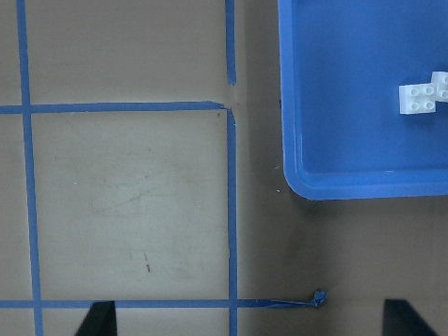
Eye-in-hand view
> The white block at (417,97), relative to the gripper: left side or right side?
right
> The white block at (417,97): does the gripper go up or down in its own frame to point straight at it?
up
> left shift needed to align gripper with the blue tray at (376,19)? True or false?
false
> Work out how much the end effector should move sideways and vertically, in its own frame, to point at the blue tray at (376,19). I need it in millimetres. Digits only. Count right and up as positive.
[162, 164]
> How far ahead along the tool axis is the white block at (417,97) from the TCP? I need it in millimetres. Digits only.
330
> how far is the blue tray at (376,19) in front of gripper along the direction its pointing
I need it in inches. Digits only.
13.8
